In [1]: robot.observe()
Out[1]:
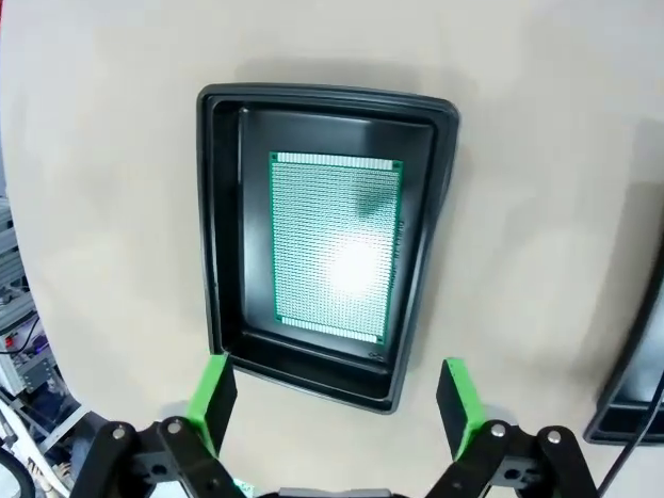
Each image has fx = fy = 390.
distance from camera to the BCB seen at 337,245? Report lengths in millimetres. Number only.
233
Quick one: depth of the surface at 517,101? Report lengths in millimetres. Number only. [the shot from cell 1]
173
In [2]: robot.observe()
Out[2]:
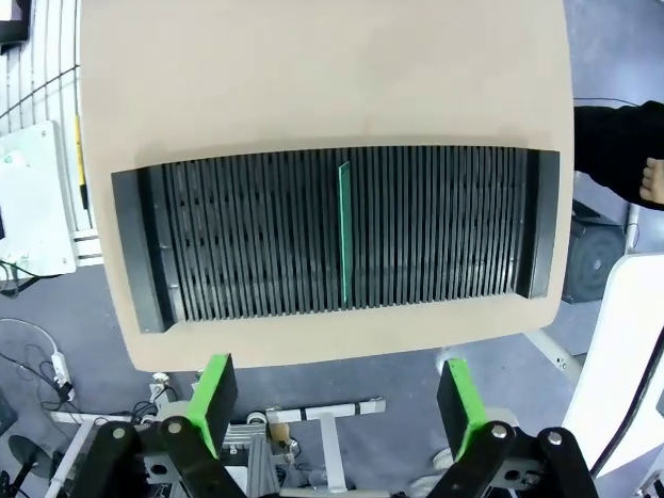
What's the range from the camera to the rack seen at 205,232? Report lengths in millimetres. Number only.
388
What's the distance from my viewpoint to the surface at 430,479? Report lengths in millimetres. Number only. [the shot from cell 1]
285
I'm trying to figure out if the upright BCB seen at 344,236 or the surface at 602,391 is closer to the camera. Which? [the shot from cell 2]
upright BCB seen at 344,236
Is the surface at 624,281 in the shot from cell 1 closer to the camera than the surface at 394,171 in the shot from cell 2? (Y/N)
Y
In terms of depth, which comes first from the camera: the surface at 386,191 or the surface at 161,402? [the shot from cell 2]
surface at 386,191
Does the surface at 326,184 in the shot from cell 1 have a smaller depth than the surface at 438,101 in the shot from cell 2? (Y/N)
Y
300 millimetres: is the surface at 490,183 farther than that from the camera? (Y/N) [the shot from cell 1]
N
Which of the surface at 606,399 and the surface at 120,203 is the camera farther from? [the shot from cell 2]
surface at 606,399
